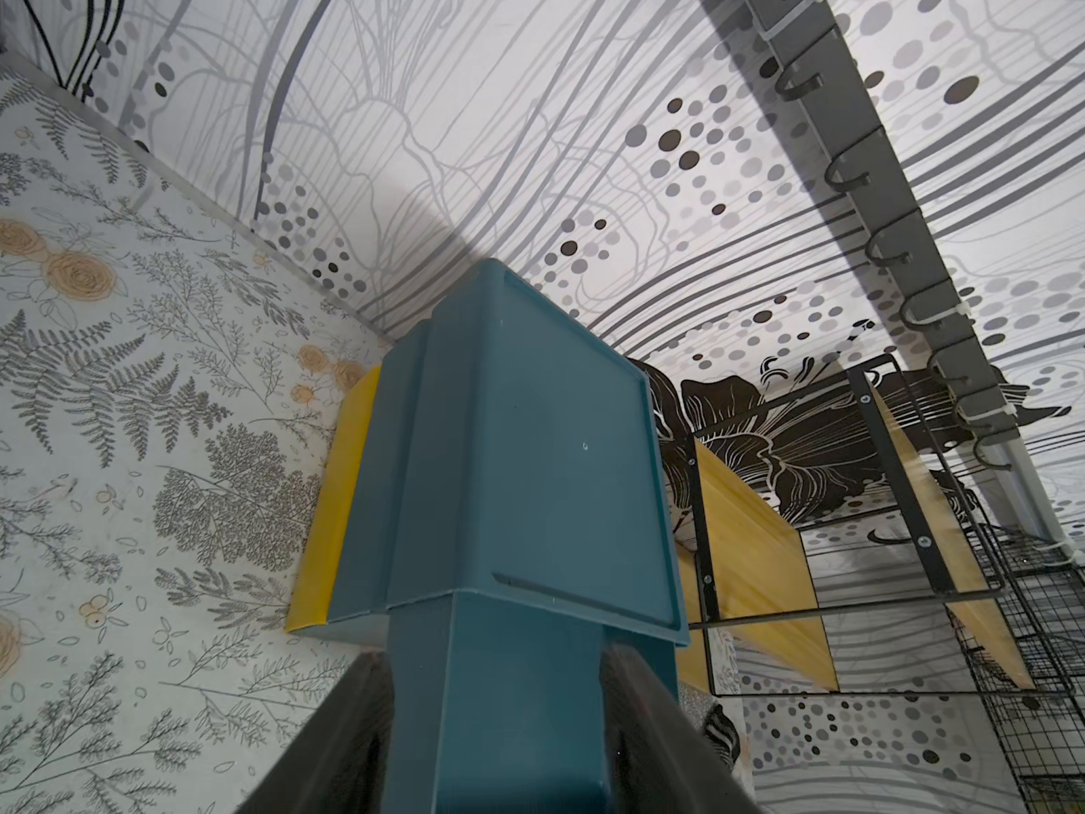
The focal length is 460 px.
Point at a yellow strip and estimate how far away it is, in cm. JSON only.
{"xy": [315, 580], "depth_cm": 32.8}
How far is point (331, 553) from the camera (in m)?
0.32
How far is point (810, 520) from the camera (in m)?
0.71
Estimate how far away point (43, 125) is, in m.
0.36
